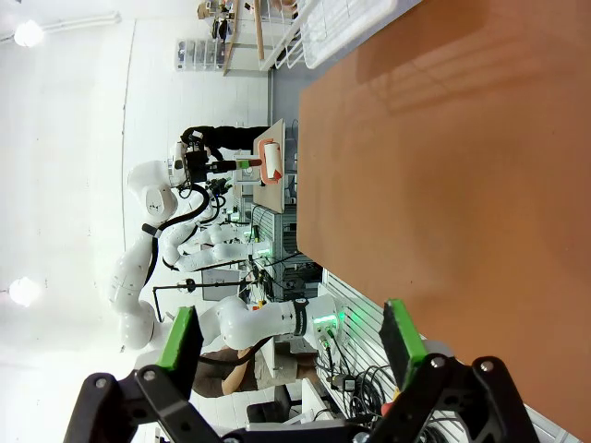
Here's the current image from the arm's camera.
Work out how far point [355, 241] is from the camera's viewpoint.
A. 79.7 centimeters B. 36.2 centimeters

A.

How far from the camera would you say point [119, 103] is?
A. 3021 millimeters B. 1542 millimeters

A.

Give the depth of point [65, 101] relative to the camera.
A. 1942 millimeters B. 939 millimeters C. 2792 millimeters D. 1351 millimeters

C.

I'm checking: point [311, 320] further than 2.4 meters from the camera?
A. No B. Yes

A.

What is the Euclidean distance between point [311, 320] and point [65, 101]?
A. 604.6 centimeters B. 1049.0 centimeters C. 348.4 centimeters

C.

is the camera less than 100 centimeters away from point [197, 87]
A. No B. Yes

A.

